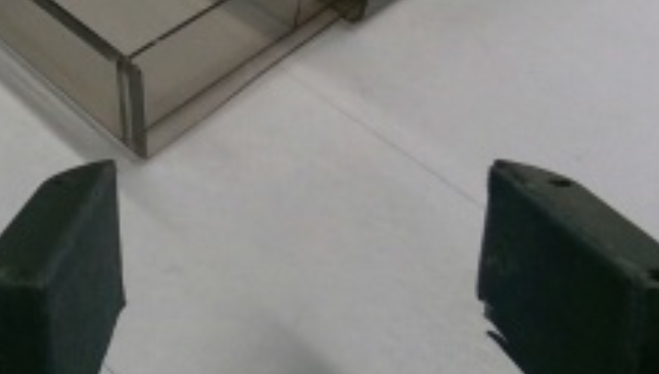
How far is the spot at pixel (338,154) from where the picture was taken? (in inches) ~6.8 inches.
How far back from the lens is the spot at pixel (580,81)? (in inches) ~8.4 inches.
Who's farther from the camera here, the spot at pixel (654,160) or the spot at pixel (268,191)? The spot at pixel (654,160).
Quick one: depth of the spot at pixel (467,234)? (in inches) ~6.5 inches.
